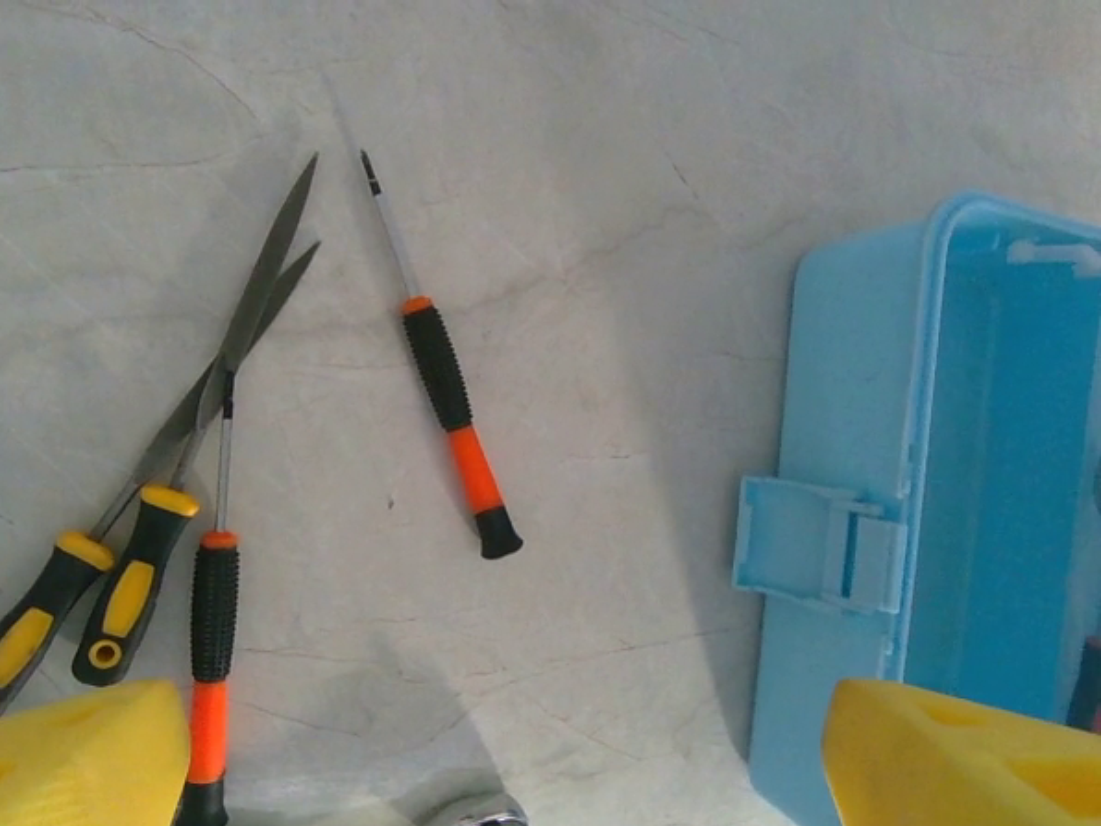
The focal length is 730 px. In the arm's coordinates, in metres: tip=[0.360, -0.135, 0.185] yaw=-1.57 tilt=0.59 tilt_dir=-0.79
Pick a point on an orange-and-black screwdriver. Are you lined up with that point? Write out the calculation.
Orange-and-black screwdriver: at (433, 352)
Where the gripper would land: (292, 529)
Error right in the image ≈ 0.046 m
Error up in the image ≈ 0.059 m
Image right, in the arm's axes = (cos(yaw), sin(yaw)) = (cos(-1.57), sin(-1.57)) = (0.001, -1.000)
Image up, in the arm's axes = (-sin(yaw), cos(yaw)) = (1.000, 0.001)
Move = error right · image right + error up · image up = 0.046 · (0.001, -1.000) + 0.059 · (1.000, 0.001) = (0.059, -0.046) m
Target = tip + move = (0.360, -0.135) + (0.059, -0.046) = (0.419, -0.181) m
Length of the move = √(0.059² + (-0.046)²) = 0.075 m
Lined up (within 0.02 m)? 0.075 ≥ 0.02, so no
